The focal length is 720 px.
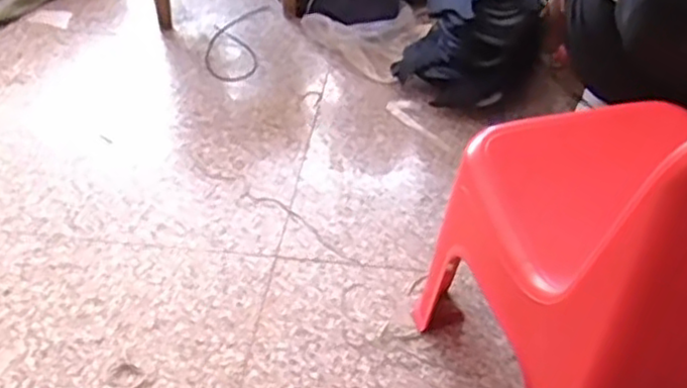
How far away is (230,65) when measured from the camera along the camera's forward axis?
5.143 feet

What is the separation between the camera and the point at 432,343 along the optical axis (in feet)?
3.285

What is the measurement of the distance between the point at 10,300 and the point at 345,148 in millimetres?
603

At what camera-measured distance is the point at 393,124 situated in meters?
1.393

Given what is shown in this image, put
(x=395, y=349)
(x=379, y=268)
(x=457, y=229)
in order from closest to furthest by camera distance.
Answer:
(x=457, y=229), (x=395, y=349), (x=379, y=268)

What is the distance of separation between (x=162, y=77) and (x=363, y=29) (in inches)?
17.26

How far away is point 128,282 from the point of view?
1.097 meters

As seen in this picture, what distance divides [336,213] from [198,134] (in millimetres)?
336

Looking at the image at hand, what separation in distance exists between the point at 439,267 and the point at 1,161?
2.710ft

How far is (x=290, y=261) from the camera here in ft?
3.698

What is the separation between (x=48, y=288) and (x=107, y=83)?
56.1 cm

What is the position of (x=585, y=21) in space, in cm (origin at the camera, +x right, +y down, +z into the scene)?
(33.9, -24.1, 99.7)

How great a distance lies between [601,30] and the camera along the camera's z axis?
38.63 inches

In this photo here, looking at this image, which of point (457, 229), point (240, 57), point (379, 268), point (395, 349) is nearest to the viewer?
point (457, 229)

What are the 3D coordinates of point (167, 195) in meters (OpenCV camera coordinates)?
(-0.292, 0.004, 1.241)

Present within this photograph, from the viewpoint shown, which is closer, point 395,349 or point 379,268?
point 395,349

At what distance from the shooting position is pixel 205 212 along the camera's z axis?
47.45 inches

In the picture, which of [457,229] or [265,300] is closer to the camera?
[457,229]

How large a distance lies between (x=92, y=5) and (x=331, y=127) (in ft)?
2.393

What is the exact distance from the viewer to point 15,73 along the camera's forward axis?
1519 millimetres

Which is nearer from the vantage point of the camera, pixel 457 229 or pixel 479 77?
pixel 457 229

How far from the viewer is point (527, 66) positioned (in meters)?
1.401

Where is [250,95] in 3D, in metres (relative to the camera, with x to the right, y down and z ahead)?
(-0.183, -0.196, 1.478)
